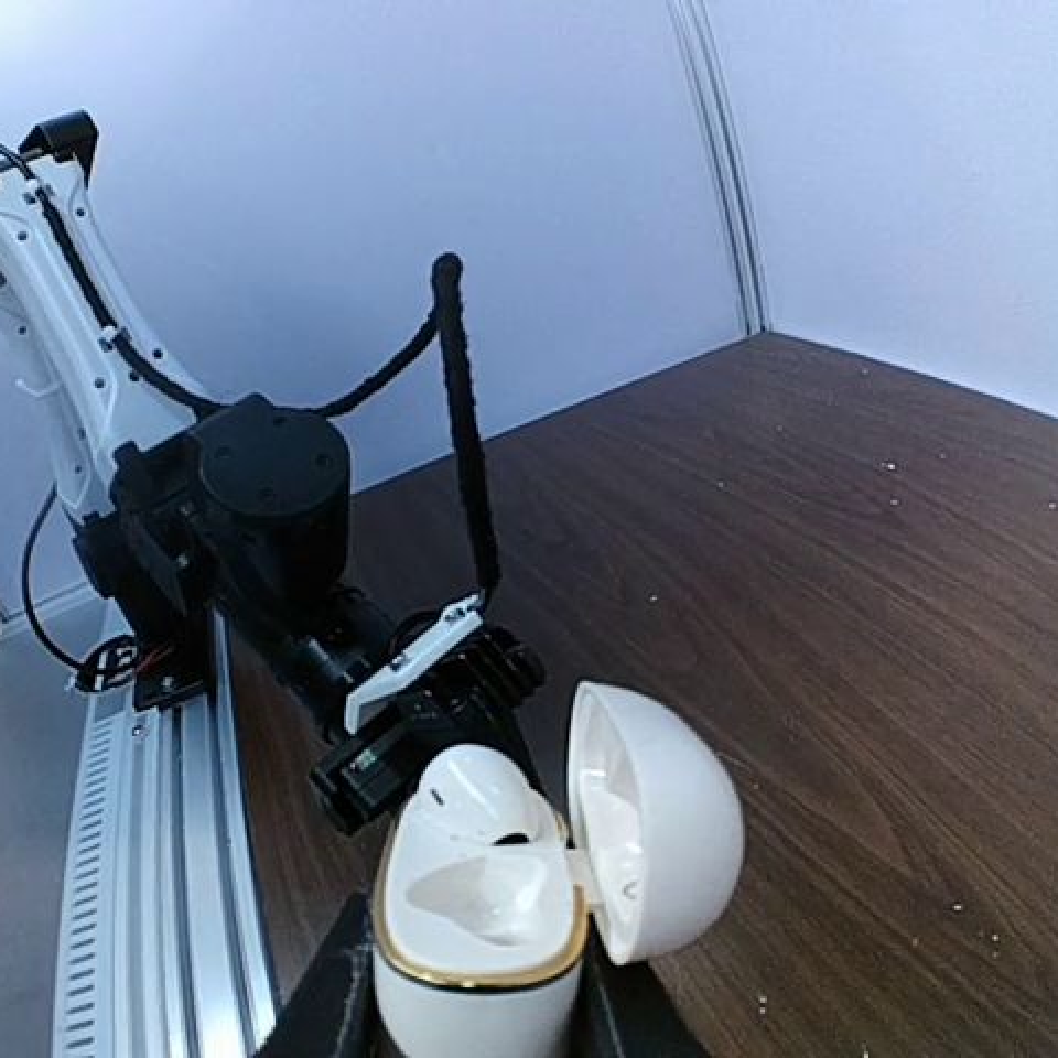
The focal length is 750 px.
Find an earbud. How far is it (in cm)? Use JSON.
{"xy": [477, 794], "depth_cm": 9.1}
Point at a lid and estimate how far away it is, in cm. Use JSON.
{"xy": [653, 803], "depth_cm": 6.6}
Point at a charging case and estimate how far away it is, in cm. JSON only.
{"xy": [490, 893], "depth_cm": 7.5}
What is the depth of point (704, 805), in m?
0.06
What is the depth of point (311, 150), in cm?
68.4
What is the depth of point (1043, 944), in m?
0.20
